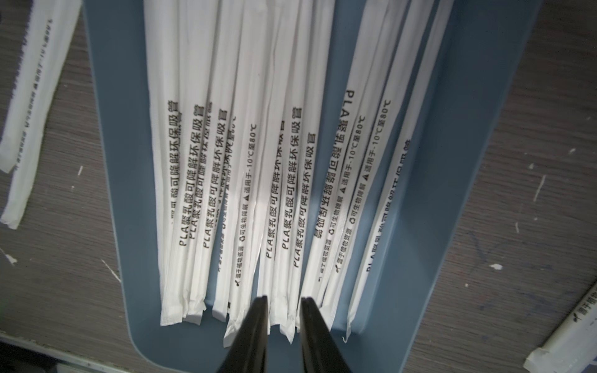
- how much to nudge the hand left or right for the blue-grey storage box at (197,351)
Measure in cm.
- left: 7.1 centimetres
- Would the hand remain short of the blue-grey storage box at (197,351) following a 1 centimetre forward move along its axis? True or false?
- true
